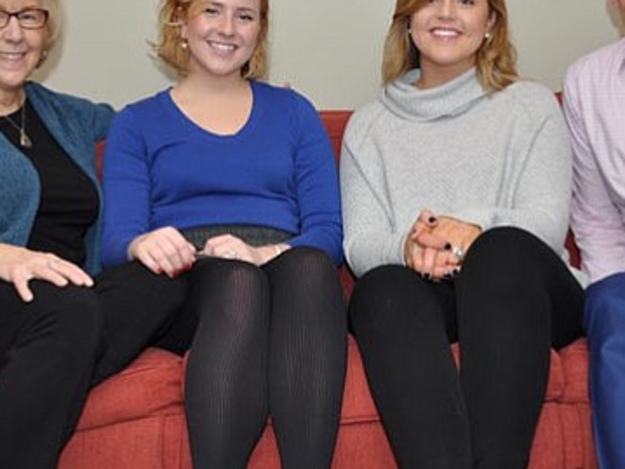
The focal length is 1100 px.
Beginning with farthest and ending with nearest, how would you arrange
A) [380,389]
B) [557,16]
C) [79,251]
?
[557,16]
[79,251]
[380,389]

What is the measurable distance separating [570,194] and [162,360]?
0.80 meters

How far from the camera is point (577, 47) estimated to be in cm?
273

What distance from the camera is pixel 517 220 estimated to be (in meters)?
1.94

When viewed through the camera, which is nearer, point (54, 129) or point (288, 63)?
point (54, 129)

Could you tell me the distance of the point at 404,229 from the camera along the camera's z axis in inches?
80.6

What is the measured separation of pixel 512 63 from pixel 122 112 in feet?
2.53

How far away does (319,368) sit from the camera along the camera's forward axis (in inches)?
67.2

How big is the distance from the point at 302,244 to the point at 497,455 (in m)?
0.56

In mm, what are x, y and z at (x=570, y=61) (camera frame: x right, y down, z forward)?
(645, -432, 2734)

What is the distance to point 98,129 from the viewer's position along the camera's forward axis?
7.25 ft

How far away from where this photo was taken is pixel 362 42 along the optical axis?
2719 millimetres

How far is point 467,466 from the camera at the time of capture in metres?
1.62

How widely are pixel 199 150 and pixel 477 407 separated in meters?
0.73

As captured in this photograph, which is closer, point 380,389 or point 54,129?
point 380,389

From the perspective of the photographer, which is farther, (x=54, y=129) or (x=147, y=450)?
(x=54, y=129)

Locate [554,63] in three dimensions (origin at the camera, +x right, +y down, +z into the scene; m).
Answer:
(0.61, -0.43, 2.74)

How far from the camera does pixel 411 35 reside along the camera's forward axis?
2.15m

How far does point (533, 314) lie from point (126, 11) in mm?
1420

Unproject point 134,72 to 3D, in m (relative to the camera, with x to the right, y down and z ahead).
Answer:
(-0.44, -0.40, 2.72)

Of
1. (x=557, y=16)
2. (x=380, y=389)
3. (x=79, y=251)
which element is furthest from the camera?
(x=557, y=16)

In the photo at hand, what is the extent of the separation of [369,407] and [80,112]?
2.81ft

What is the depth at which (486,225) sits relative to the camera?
197 cm
